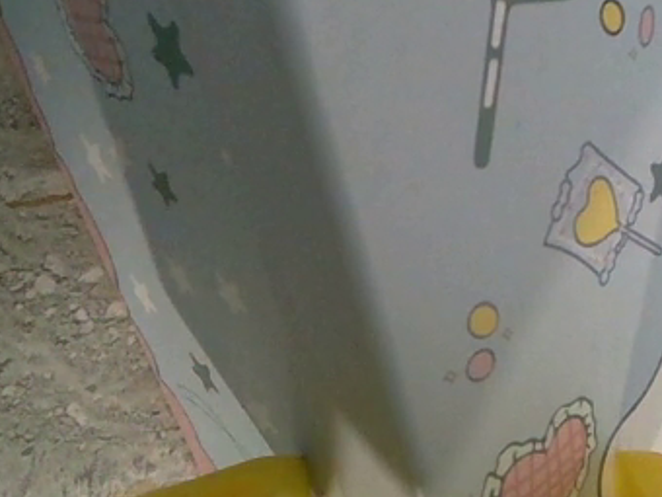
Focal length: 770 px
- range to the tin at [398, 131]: 5.9 cm
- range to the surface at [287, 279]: 7.1 cm
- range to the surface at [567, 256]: 7.2 cm
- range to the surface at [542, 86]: 6.5 cm
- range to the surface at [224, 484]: 8.1 cm
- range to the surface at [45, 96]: 10.3 cm
